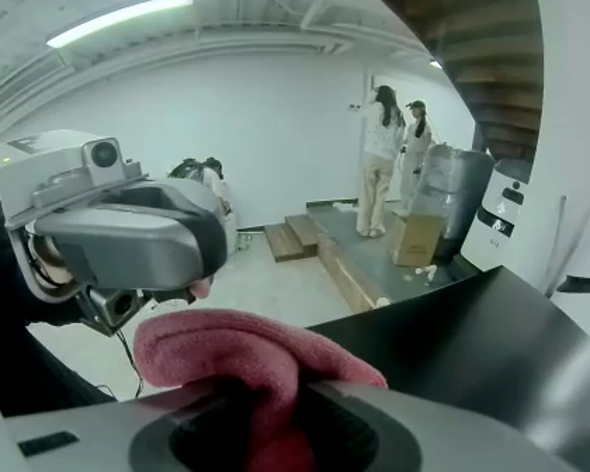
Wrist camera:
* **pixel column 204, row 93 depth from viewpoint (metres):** 2.4
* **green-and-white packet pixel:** Not in view
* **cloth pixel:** column 249, row 351
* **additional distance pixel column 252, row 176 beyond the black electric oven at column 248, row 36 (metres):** No black electric oven visible
